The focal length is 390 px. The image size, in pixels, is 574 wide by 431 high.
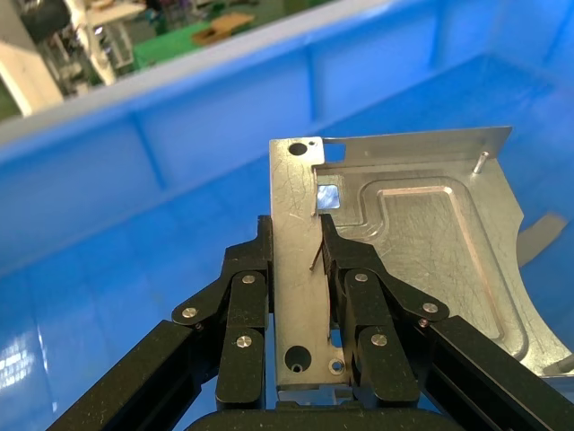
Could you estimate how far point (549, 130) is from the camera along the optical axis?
34.2cm

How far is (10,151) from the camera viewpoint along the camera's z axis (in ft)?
0.76

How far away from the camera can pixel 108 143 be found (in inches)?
10.19

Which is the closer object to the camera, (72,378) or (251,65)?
(72,378)

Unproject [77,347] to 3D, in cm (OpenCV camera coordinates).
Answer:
(-13.3, 8.3, 23.8)

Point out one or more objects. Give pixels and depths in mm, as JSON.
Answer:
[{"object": "blue tray", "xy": [65, 197], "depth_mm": 268}]

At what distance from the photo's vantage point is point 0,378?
0.750 ft

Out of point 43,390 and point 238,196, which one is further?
point 238,196

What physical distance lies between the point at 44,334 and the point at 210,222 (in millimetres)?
134

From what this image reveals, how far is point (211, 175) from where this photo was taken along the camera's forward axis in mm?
324

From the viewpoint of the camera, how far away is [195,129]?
289mm

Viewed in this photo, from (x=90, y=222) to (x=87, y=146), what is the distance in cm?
6.5

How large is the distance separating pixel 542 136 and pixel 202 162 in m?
0.28

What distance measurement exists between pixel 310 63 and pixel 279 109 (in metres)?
0.04

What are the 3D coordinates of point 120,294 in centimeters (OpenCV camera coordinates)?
(-11.5, 5.4, 26.2)

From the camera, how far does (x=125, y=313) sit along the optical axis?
0.25 metres

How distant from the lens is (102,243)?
0.957ft

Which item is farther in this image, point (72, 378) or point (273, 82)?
point (273, 82)
